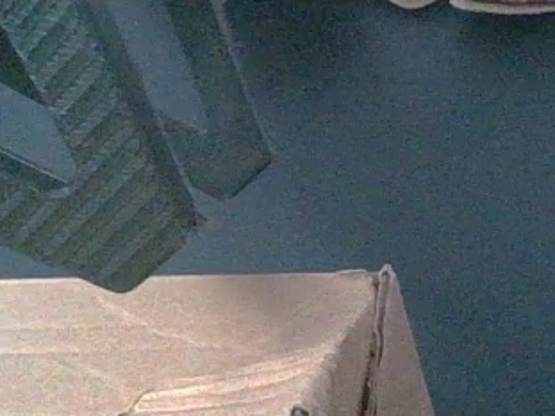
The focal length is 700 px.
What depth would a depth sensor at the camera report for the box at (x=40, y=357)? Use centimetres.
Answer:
13.1 cm
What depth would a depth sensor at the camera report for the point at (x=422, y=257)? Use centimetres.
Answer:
24.7 cm
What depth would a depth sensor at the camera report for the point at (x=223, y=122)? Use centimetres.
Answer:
15.0 cm
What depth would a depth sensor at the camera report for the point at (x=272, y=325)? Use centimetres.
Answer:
12.3 cm
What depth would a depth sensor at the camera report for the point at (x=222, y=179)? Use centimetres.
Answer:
15.3 cm
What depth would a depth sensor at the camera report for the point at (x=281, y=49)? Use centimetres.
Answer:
37.1 cm
